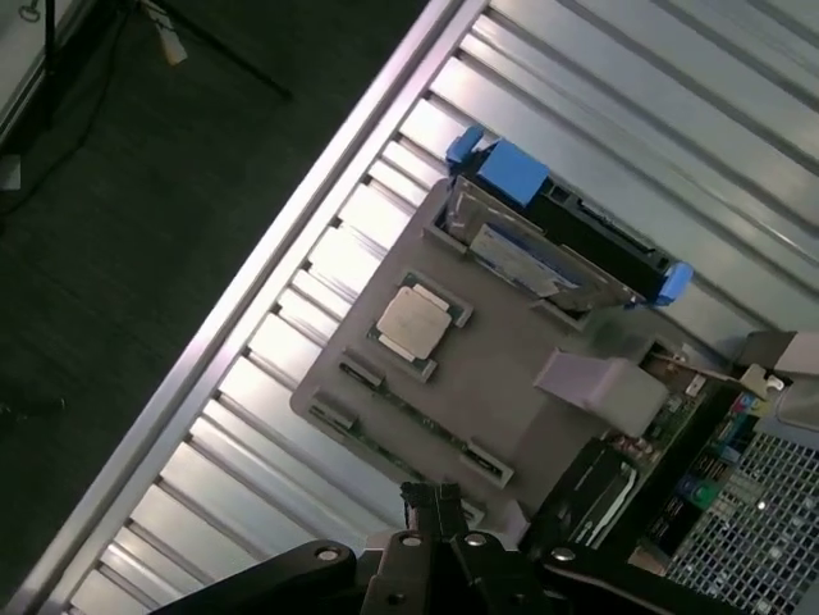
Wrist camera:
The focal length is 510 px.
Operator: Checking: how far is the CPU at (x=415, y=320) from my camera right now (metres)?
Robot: about 0.358 metres
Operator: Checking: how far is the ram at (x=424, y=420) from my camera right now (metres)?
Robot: about 0.362 metres
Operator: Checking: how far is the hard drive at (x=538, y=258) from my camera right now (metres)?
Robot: about 0.260 metres
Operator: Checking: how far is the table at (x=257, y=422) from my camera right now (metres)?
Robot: about 0.383 metres
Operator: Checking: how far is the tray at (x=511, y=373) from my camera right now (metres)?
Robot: about 0.368 metres
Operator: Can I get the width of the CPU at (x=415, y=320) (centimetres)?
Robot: about 4.3 centimetres
